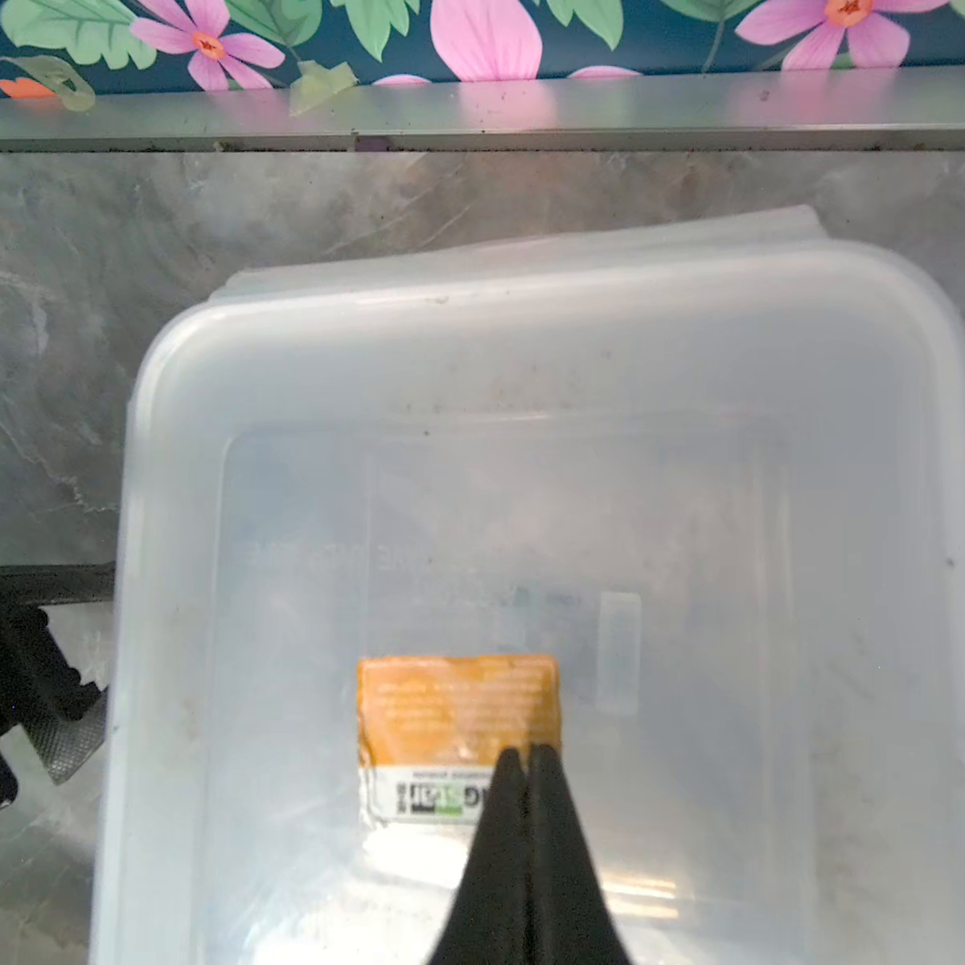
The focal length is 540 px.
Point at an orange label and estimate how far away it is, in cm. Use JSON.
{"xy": [442, 708], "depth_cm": 9.3}
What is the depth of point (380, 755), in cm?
9.3
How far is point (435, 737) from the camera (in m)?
0.09
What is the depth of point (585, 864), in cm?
6.3
